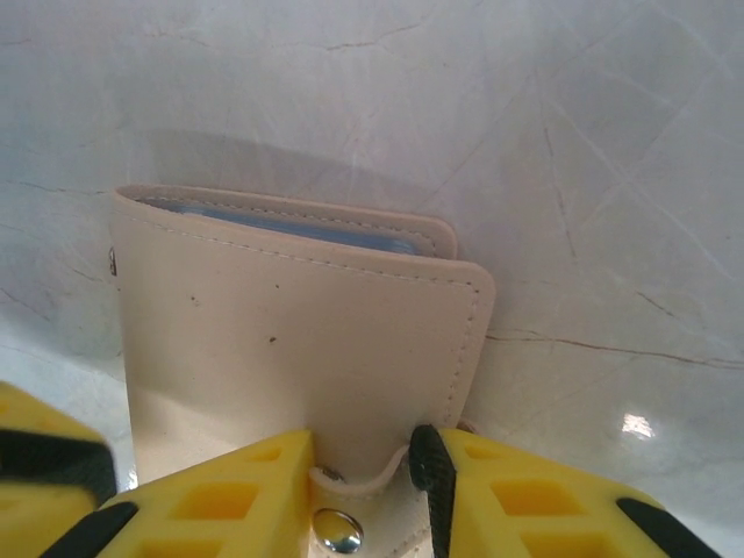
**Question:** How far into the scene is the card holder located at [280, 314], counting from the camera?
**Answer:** 84 mm

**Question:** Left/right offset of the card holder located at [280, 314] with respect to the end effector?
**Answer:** left by 17 mm

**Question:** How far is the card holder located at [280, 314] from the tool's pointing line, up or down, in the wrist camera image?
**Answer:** up by 30 mm

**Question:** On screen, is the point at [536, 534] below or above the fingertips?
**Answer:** below

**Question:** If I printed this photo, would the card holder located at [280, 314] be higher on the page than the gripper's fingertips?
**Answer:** yes

